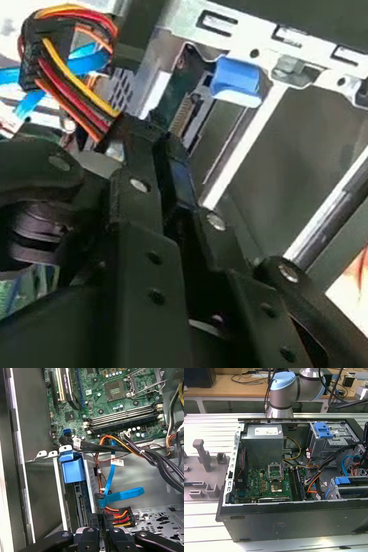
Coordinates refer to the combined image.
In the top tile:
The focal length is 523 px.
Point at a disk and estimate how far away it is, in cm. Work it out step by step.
Location: (233, 80)
Edges: (232, 101), (243, 62)
Size in pixels = sqrt((243 - 232)^2 + (101 - 62)^2) = 41 px
Actual size ≈ 1.4 cm
Distance from the camera = focal length * actual size / size in pixels = 523 * 1.4 / 41 = 17.9 cm
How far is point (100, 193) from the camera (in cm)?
12.3
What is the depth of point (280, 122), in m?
0.270
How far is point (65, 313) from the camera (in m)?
0.083
